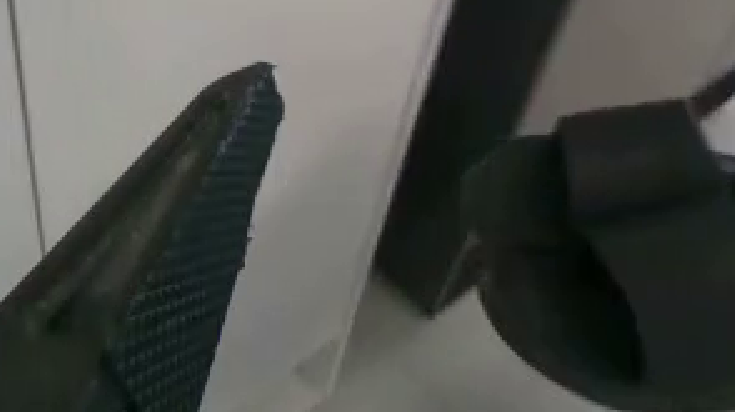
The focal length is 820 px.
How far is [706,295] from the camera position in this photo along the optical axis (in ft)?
0.843

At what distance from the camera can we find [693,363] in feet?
0.807

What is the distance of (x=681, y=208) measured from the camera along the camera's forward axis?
10.99 inches

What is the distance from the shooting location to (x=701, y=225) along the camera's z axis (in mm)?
273

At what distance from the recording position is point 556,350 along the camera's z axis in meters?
0.268

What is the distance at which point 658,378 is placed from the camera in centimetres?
24.6

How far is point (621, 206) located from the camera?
0.283 m
